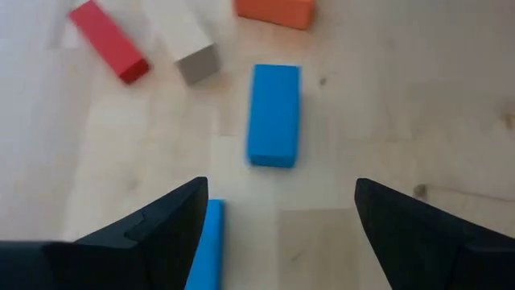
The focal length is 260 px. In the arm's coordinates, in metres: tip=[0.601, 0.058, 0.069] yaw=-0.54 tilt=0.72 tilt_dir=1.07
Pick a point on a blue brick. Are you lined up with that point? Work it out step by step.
Blue brick: at (273, 113)
Spot straight below the gripper: (279, 210)
Offset right in the picture ≈ -0.003 m
Offset up in the picture ≈ 0.050 m
Picture right, in the arm's axes = (cos(yaw), sin(yaw)) = (cos(-0.54), sin(-0.54)) = (0.858, -0.514)
Picture up, in the arm's axes = (-sin(yaw), cos(yaw)) = (0.514, 0.858)
Move = offset right × picture right + offset up × picture up = -0.003 × (0.858, -0.514) + 0.050 × (0.514, 0.858) = (0.023, 0.044) m
Goal = tip + move = (0.601, 0.058) + (0.023, 0.044) = (0.624, 0.102) m
Length of the move = √(0.023² + 0.044²) = 0.050 m
Lined up (within 0.02 m)? 0.050 ≥ 0.02, so no
